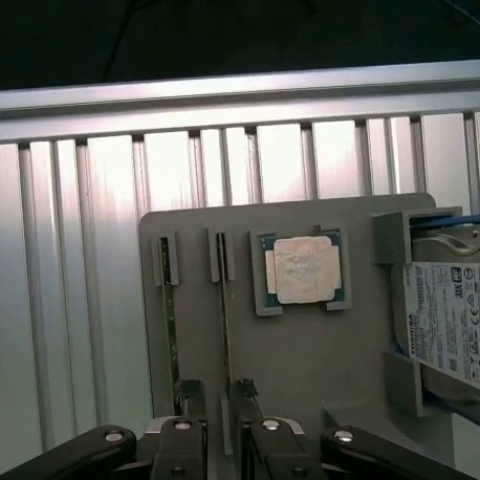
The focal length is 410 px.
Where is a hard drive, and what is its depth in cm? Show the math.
Pixel: (460, 325)
Endpoints: (463, 225), (463, 414)
Apparent size = 414 - 225 = 189 px
Actual size ~ 10.0 cm
Distance = focal length * actual size / apparent size = 410 * 10.0 / 189 = 21.7 cm
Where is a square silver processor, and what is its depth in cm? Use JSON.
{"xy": [304, 269], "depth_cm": 27.0}
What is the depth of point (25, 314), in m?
0.29
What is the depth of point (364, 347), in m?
0.28
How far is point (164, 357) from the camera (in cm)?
28.4
